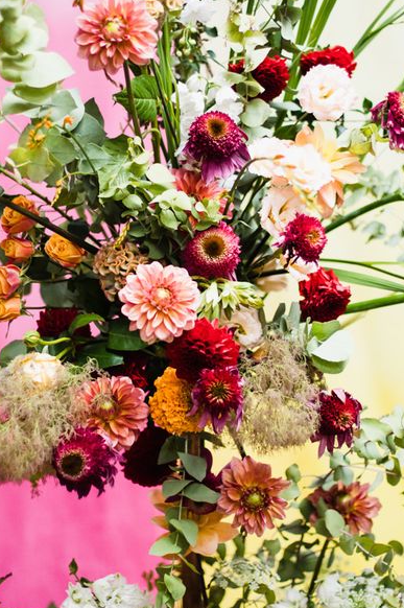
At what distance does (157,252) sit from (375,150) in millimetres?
207

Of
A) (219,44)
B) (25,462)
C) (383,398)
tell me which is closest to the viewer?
(25,462)

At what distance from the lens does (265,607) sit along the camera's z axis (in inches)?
42.4

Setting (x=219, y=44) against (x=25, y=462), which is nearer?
(x=25, y=462)

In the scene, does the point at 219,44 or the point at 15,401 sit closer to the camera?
the point at 15,401

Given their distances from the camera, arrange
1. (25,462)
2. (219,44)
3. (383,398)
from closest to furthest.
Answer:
1. (25,462)
2. (219,44)
3. (383,398)

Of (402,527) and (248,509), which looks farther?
(402,527)

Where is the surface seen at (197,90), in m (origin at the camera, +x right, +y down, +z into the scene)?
(0.00, -0.19, 0.90)

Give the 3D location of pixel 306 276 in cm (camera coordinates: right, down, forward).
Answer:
(9, -2, 89)

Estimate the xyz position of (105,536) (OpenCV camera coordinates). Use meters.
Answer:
(-0.17, 0.41, 1.84)

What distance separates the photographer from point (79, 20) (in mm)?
823

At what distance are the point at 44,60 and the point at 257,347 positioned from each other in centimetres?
30

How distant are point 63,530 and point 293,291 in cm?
58

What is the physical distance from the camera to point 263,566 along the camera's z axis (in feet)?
3.51

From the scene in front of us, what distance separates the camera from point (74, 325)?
89cm

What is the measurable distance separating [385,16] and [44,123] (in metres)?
1.21

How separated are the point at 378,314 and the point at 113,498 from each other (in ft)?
1.89

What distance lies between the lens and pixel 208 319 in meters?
0.85

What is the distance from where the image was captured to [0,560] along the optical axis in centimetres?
185

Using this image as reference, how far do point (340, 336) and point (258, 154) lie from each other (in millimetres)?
176

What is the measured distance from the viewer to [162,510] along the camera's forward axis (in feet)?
3.13

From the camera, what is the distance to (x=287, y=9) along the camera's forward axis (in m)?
0.94

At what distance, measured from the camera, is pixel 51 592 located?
1848 millimetres
